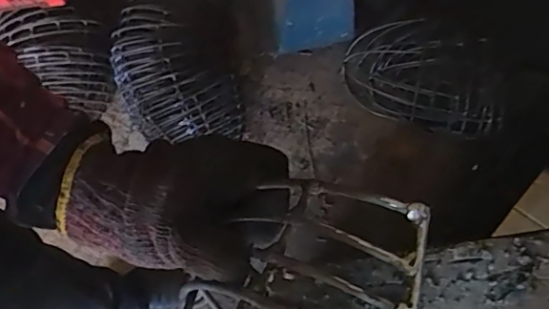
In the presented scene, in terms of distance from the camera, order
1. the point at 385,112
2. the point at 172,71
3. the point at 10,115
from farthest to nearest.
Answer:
1. the point at 385,112
2. the point at 172,71
3. the point at 10,115

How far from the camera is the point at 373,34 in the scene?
3.822ft

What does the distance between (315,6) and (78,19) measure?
1.640 ft

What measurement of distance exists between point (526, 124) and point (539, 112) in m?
0.038

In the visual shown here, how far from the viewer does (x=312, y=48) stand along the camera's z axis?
1229 mm

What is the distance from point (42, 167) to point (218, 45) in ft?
3.175

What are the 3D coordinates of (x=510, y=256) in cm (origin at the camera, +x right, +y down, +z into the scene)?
(11.3, 4.9, 26.0)

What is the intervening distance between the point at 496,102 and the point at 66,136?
37.78 inches

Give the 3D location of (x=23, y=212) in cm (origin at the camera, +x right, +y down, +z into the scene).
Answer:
(-14.9, 3.4, 32.2)

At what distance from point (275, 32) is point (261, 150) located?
3.072 feet

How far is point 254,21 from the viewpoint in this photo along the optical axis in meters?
1.228

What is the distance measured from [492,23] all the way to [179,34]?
821 millimetres

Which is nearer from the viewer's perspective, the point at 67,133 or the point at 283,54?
the point at 67,133

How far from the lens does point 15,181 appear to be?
31.0 centimetres

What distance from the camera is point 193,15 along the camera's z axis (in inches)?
47.71

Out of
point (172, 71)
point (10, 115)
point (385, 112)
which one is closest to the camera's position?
point (10, 115)

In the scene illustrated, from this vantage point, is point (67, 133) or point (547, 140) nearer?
point (67, 133)

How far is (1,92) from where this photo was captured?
0.304 meters

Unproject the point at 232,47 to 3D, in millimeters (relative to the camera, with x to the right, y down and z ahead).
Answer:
(-97, -245, 1240)

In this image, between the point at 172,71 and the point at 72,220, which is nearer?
the point at 72,220

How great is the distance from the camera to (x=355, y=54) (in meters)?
1.192

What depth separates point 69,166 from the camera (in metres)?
0.307

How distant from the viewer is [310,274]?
0.816 ft
